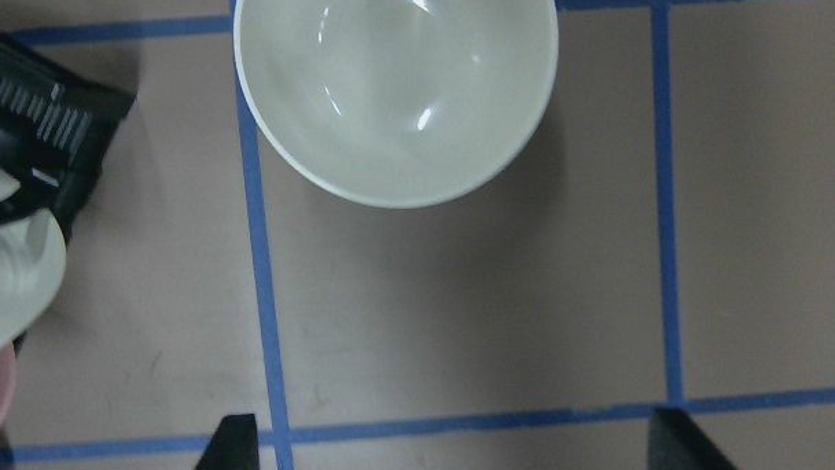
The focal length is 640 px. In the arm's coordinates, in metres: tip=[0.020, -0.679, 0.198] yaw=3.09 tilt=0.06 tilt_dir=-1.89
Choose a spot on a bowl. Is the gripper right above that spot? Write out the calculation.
Bowl: at (397, 15)
Spot straight below the gripper: (417, 274)
Gap right in the image ≈ -0.009 m
Gap up in the image ≈ 0.149 m
Image right, in the arm's axes = (cos(yaw), sin(yaw)) = (cos(3.09), sin(3.09)) = (-0.999, 0.052)
Image up, in the arm's axes = (-sin(yaw), cos(yaw)) = (-0.052, -0.999)
Move = gap right × image right + gap up × image up = -0.009 × (-0.999, 0.052) + 0.149 × (-0.052, -0.999) = (0.001, -0.149) m
Target = tip + move = (0.020, -0.679) + (0.001, -0.149) = (0.021, -0.828) m
Distance to move = √(0.001² + (-0.149)²) = 0.149 m
Lined up (within 0.02 m)? 0.149 ≥ 0.02, so no
